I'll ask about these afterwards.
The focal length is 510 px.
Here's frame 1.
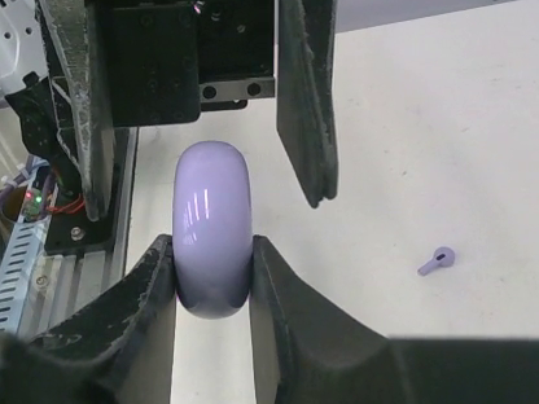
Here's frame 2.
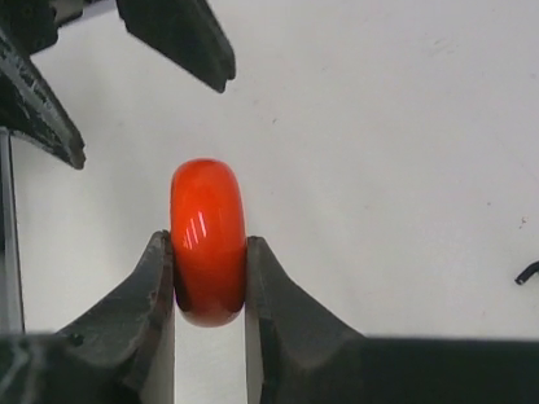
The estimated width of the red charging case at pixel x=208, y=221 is nineteen millimetres.
